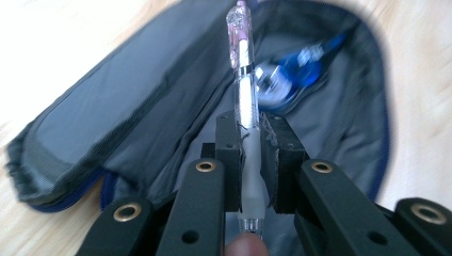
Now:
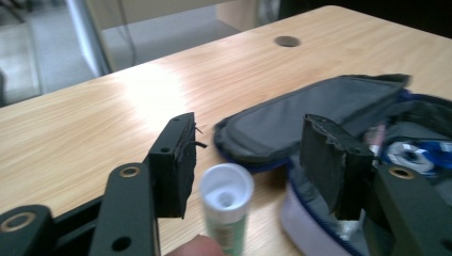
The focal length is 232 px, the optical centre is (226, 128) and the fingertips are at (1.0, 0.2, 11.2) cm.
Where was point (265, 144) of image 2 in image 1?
[66, 159]
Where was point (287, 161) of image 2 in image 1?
[103, 173]
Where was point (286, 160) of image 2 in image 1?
[100, 172]
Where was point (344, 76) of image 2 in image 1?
out of view
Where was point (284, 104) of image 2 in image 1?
[105, 70]
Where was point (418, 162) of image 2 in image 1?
[274, 89]
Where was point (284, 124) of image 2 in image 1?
[96, 109]
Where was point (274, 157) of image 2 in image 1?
[73, 179]
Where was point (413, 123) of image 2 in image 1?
[273, 34]
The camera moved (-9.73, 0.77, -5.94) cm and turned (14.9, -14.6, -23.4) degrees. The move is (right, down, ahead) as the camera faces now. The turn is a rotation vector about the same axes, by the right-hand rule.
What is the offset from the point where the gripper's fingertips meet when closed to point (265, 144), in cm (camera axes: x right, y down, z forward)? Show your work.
Match in image 1: (66, 159)
Lens distortion: small
Without the rotation = (66, 159) rotated by (-14.9, 14.6, 23.4) degrees = (126, 164)
Parallax in x = 126 - 265 = -139 px
Pixels from centre = 126 - 226 = -100 px
Depth = (focal length * move right - pixels from centre * move ahead) / parallax = (232 * (-9.73) - (-100) * (-5.94)) / (-139) = (-2257.36 - 594) / (-139) = -2851.36 / (-139) = 20.5 cm
Right of the camera = (x - centre x) * depth / focal length = (265 - 226) * 20.5 / 232 = 3.4 cm
Down from the camera = (y - centre y) * depth / focal length = (144 - 128) * 20.5 / 232 = 1.4 cm
Offset = (right, down, depth) - fingertips = (3.4, 1.4, 20.5) - (1.0, 0.2, 11.2) = (2.4, 1.2, 9.3) cm
Would closing now pinch that exact spot? no
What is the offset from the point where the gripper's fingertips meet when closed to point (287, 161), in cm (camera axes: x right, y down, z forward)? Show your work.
Match in image 1: (103, 173)
Lens distortion: small
Without the rotation = (103, 173) rotated by (-14.9, 14.6, 23.4) degrees = (146, 190)
Parallax in x = 146 - 287 = -141 px
Pixels from centre = 146 - 226 = -80 px
Depth = (focal length * move right - pixels from centre * move ahead) / parallax = (232 * (-9.73) - (-80) * (-5.94)) / (-141) = (-2257.36 - 475.2) / (-141) = -2732.56 / (-141) = 19.4 cm
Right of the camera = (x - centre x) * depth / focal length = (287 - 226) * 19.4 / 232 = 5.1 cm
Down from the camera = (y - centre y) * depth / focal length = (161 - 128) * 19.4 / 232 = 2.8 cm
Offset = (right, down, depth) - fingertips = (5.1, 2.8, 19.4) - (1.0, 0.2, 11.2) = (4.1, 2.6, 8.2) cm
Would closing now pinch that exact spot? no
